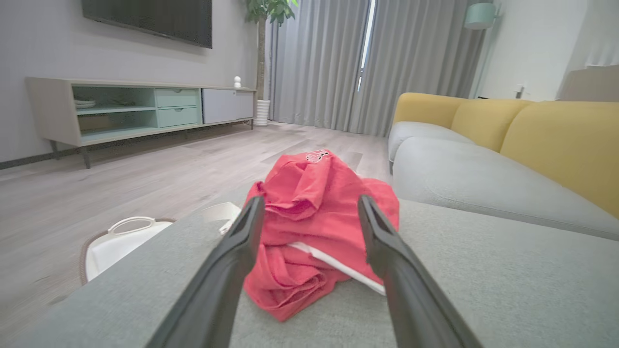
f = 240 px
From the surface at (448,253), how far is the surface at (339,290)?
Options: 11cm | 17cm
17cm
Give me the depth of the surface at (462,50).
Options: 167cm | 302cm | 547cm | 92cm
302cm
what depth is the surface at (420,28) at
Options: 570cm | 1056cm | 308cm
308cm
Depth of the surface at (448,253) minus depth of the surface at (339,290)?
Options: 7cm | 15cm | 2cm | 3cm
7cm
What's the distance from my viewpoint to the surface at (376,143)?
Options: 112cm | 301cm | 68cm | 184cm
301cm
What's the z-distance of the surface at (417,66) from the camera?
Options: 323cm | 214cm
323cm
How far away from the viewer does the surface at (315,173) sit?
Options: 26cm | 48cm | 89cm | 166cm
26cm
